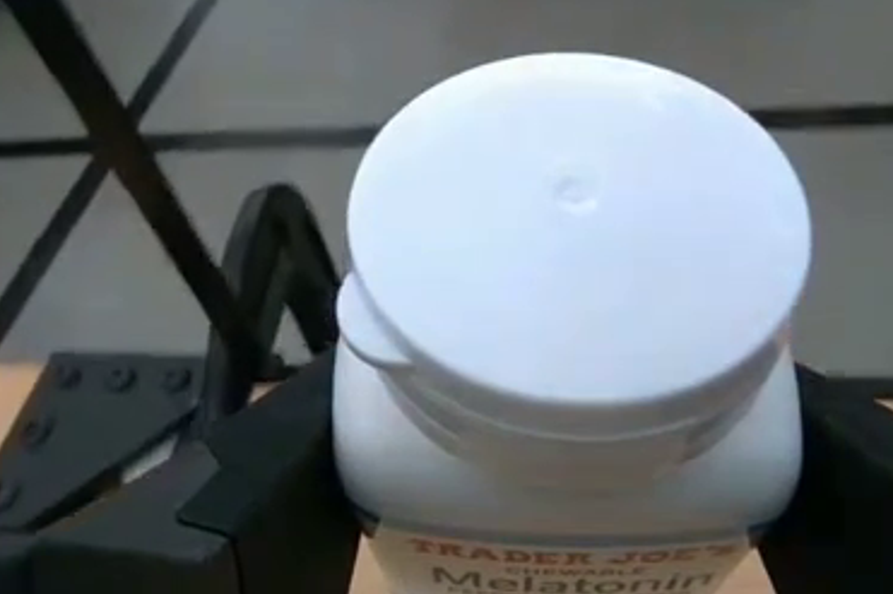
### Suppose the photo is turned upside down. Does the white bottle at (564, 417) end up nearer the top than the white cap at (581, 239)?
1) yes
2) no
1) yes

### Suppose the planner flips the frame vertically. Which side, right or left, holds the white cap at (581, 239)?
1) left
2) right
2) right

